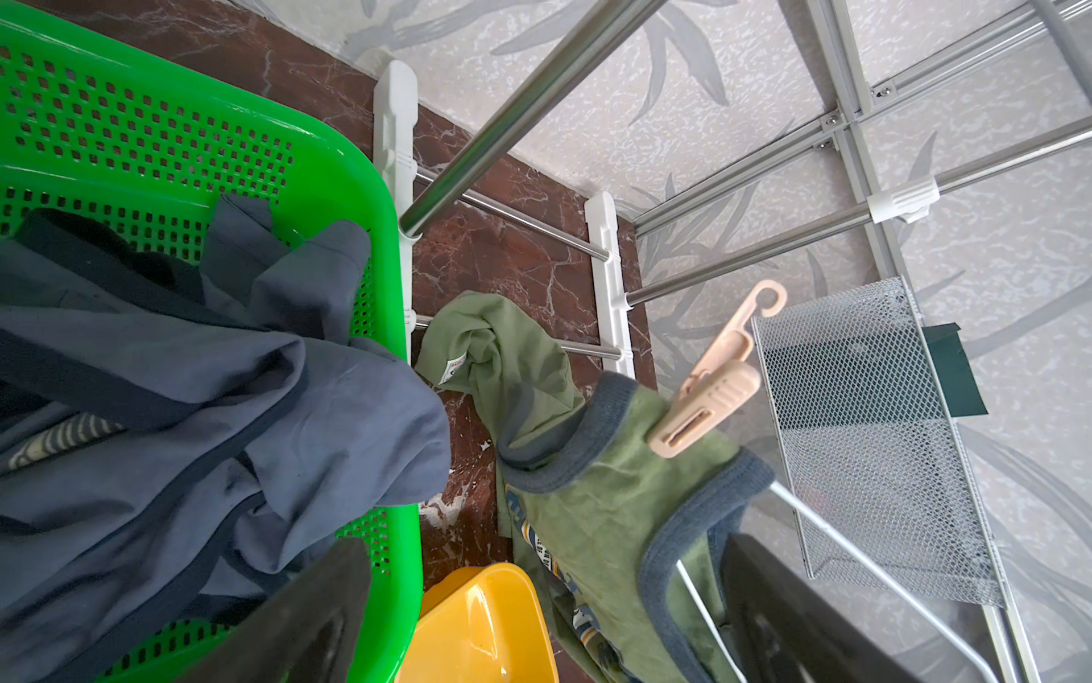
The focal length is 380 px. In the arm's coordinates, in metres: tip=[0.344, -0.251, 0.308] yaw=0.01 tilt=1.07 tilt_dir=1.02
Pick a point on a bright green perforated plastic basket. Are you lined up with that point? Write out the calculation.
Bright green perforated plastic basket: at (131, 138)
Spot straight below the gripper: (317, 524)
Error right in the picture ≈ -0.134 m
Error up in the picture ≈ 0.214 m
Picture right, in the arm's axes = (cos(yaw), sin(yaw)) = (cos(0.01), sin(0.01)) = (1.000, 0.010)
Picture up, in the arm's axes = (-sin(yaw), cos(yaw)) = (-0.010, 1.000)
Move = error right × picture right + error up × picture up = -0.134 × (1.000, 0.010) + 0.214 × (-0.010, 1.000) = (-0.136, 0.213) m
Target = tip + move = (0.344, -0.251) + (-0.136, 0.213) = (0.208, -0.038) m
Length of the move = √((-0.136)² + 0.213²) = 0.253 m
Lined up (within 0.02 m)? 0.253 ≥ 0.02, so no
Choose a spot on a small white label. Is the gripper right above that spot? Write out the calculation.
Small white label: at (456, 361)
Spot straight below the gripper: (317, 524)
Error right in the picture ≈ 0.120 m
Error up in the picture ≈ 0.132 m
Picture right, in the arm's axes = (cos(yaw), sin(yaw)) = (cos(0.01), sin(0.01)) = (1.000, 0.010)
Picture up, in the arm's axes = (-sin(yaw), cos(yaw)) = (-0.010, 1.000)
Move = error right × picture right + error up × picture up = 0.120 × (1.000, 0.010) + 0.132 × (-0.010, 1.000) = (0.119, 0.133) m
Target = tip + move = (0.344, -0.251) + (0.119, 0.133) = (0.463, -0.118) m
Length of the move = √(0.119² + 0.133²) = 0.178 m
Lined up (within 0.02 m)? 0.178 ≥ 0.02, so no
